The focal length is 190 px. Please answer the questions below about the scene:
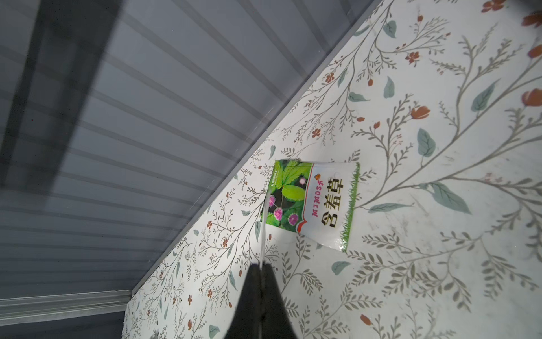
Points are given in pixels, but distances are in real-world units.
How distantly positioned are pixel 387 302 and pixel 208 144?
368mm

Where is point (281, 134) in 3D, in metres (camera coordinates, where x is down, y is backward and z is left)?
(-0.059, -0.370, -0.038)

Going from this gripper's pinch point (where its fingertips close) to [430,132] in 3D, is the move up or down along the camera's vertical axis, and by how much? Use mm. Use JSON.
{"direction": "up", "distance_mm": 84}

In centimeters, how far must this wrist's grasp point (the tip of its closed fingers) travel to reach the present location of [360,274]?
16.6

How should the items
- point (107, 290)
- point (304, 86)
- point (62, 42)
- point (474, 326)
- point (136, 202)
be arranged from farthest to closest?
1. point (107, 290)
2. point (136, 202)
3. point (304, 86)
4. point (62, 42)
5. point (474, 326)

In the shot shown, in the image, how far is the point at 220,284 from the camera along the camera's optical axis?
35.4cm

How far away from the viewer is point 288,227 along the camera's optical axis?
290 millimetres

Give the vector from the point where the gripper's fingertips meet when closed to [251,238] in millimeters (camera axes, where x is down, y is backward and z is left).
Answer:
(68, -243, 21)

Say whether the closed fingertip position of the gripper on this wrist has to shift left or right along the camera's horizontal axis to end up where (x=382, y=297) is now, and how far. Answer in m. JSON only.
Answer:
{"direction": "right", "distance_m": 0.119}

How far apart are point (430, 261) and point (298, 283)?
0.15 m

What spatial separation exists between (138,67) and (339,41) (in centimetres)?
35.5

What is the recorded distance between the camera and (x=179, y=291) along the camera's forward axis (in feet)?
1.44

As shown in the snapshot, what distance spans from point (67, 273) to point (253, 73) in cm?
69.0

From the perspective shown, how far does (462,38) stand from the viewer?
211 mm

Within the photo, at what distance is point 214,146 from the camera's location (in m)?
0.42

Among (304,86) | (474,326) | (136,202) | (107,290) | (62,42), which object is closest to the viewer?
(474,326)

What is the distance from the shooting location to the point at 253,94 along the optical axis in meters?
0.38

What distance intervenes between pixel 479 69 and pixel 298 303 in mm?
313

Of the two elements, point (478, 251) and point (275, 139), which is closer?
point (478, 251)

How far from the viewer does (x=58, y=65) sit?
0.26 m

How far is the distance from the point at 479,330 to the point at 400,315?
0.163 feet

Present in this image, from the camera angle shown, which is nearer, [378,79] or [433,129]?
[433,129]

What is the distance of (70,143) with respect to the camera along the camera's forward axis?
1.043ft

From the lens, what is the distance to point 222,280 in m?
0.35

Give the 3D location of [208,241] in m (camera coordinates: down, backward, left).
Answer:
(0.156, -0.424, 0.120)

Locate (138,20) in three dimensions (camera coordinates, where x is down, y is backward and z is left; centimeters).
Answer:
(-18.5, -25.7, 16.8)
